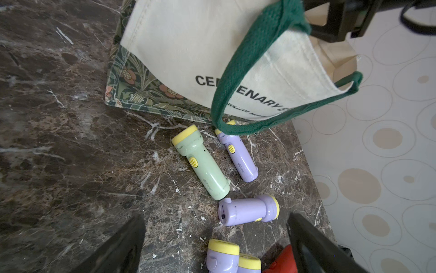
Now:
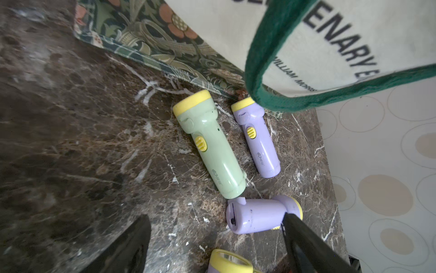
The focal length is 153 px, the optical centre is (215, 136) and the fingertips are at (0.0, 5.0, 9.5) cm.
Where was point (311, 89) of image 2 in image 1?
[262, 116]
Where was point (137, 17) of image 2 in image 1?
[145, 89]
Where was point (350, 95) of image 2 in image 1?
[286, 118]
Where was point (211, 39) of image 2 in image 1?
[192, 98]
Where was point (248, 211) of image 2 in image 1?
[232, 207]
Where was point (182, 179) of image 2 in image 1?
[182, 189]
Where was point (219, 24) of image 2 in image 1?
[194, 93]
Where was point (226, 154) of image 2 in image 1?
[212, 168]
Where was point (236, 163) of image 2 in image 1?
[221, 173]
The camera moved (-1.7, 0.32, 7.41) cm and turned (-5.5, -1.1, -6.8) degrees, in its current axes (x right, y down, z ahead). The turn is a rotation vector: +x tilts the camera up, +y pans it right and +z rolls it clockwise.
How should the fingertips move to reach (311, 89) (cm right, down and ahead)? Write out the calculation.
Match in image 1: (262, 116)
Lens distortion: small
Corrected for the turn = (262, 116) rotated by (5.5, 1.1, 6.8) degrees = (269, 107)
Disparity in x = 269 - 311 = -42 px
Pixels from centre = 269 - 215 = 54 px
Depth = (focal length × move right - pixels from centre × move ahead) / disparity = (153 × (-1.7) - 54 × 7.41) / (-42) = (-260.1 - 400.14) / (-42) = -660.24 / (-42) = 15.7 cm
Right of the camera ≈ 9.9 cm
Down from the camera ≈ -4.6 cm
From the fingertips = (right, down, depth) - fingertips = (9.9, -4.6, 15.7) - (0.0, 5.0, 9.5) = (9.9, -9.6, 6.2) cm
Between the fingers? no
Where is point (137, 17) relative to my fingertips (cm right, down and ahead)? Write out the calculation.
Match in image 1: (145, 89)
Lens distortion: small
Corrected for the turn = (145, 89) rotated by (5.5, 1.1, 6.8) degrees = (153, 65)
Disparity in y = 65 - 17 = 48 px
Pixels from centre = 65 - 136 = -71 px
Depth = (focal length × move down - pixels from centre × move ahead) / disparity = (153 × 0.32 - (-71) × 7.41) / 48 = (48.96 - (-526.11)) / 48 = 575.07 / 48 = 12.0 cm
Right of the camera ≈ -6.1 cm
Down from the camera ≈ -8.8 cm
From the fingertips = (right, down, depth) - fingertips = (-6.1, -8.8, 12.0) - (0.0, 5.0, 9.5) = (-6.1, -13.8, 2.5) cm
Between the fingers? no
